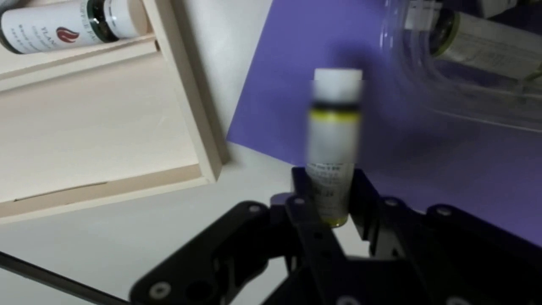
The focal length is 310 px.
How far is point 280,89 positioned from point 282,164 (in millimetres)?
54

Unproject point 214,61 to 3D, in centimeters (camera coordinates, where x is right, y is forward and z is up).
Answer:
(-3.6, 19.5, 5.8)

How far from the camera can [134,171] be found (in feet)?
0.751

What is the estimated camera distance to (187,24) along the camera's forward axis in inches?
7.33

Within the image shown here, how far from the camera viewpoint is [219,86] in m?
0.202

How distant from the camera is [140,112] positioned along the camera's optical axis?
210mm

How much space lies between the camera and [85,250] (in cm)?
26.7

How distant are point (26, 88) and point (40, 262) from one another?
6.39 inches

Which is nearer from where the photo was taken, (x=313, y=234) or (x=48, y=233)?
(x=313, y=234)

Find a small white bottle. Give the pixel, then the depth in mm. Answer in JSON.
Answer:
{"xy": [333, 137], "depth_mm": 143}

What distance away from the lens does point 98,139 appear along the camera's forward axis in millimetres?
219

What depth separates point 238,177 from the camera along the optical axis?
0.231 m

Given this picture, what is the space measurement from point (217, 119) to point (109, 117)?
0.241 feet

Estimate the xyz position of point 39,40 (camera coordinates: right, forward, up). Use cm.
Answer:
(-12.8, 17.1, 6.3)

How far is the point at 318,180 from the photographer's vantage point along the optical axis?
0.492 feet

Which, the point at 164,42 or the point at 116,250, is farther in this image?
the point at 116,250

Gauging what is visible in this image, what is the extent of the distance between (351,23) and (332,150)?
0.283ft

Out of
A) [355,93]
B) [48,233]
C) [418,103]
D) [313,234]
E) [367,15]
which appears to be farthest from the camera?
[48,233]

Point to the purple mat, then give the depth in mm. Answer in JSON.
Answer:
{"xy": [271, 98], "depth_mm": 204}
